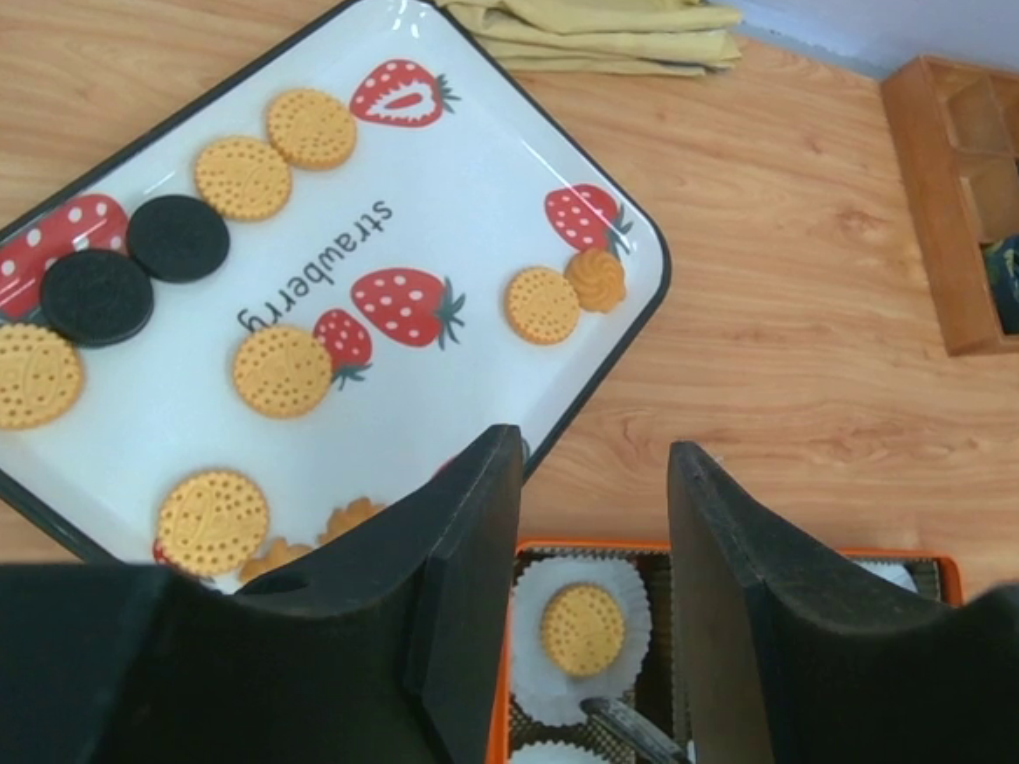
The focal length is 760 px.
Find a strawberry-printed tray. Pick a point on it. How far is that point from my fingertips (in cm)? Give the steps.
Where the fingertips would meet: pixel (589, 445), depth ≈ 14.9 cm
Strawberry-printed tray: pixel (413, 229), depth ≈ 44.5 cm
Forward = object depth - fingertip depth = 44.5 - 14.9 = 29.6 cm
Right of the fingertips ≈ -10.6 cm
Down from the fingertips ≈ -9.0 cm
Total distance = √(forward² + right² + down²) = √(29.6² + (-10.6)² + (-9.0)²) = 32.7 cm
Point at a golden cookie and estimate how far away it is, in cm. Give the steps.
Pixel: (16, 366)
Opposite edges: (16, 324), (16, 429)
Size in pixels = 429 - 324 = 105 px
Physical size ≈ 4.8 cm
Depth = focal length × physical size / size in pixels = 760 × 4.8 / 105 = 34.7 cm
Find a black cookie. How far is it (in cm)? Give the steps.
Pixel: (175, 226)
Opposite edges: (178, 196), (178, 282)
Size in pixels = 282 - 196 = 86 px
Physical size ≈ 4.5 cm
Depth = focal length × physical size / size in pixels = 760 × 4.5 / 86 = 39.8 cm
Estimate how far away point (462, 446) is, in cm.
42.5
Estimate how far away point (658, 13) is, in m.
0.528
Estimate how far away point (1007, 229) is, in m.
0.654
